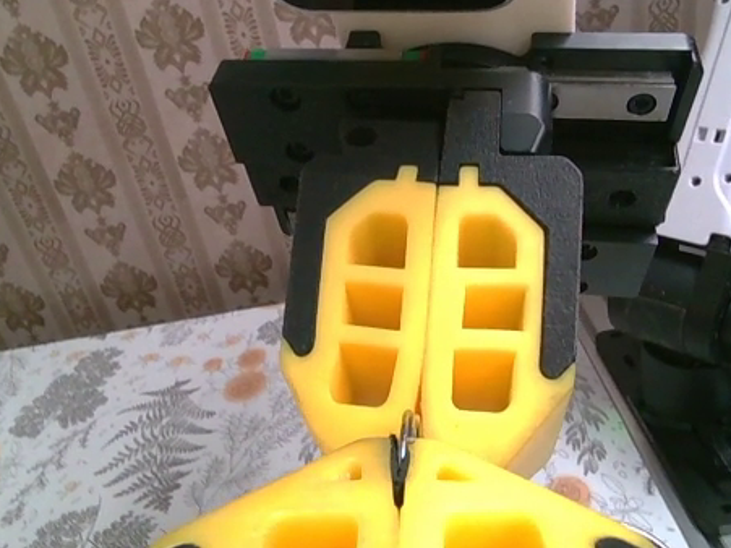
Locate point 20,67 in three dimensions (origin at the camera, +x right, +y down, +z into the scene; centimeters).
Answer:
(-34.7, -20.8, 63.1)

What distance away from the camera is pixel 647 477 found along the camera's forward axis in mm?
424

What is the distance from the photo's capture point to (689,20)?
2.046ft

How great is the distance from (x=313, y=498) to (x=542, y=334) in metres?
0.050

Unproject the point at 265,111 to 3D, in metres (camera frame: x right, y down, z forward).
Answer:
(-0.021, -0.035, 0.134)

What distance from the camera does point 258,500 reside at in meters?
0.075

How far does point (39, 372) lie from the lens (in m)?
0.682

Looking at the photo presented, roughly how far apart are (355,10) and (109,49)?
1.953 ft

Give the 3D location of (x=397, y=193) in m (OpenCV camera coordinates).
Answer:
(0.006, -0.015, 0.118)

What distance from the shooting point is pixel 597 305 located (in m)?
0.585

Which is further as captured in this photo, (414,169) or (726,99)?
(726,99)

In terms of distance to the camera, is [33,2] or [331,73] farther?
[33,2]

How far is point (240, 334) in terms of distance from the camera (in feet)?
2.195

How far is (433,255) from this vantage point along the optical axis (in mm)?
113

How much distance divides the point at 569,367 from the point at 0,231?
2.512ft

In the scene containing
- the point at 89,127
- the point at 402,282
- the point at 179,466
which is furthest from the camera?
the point at 89,127

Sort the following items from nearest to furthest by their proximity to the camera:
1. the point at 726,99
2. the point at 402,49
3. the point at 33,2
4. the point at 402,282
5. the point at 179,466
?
the point at 402,282
the point at 402,49
the point at 726,99
the point at 179,466
the point at 33,2

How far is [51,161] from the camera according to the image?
26.82 inches

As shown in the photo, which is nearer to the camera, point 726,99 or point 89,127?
point 726,99

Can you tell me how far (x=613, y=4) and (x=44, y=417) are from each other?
0.689 metres

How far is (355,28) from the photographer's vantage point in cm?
13.6

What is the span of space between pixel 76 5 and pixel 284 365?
24.45 inches
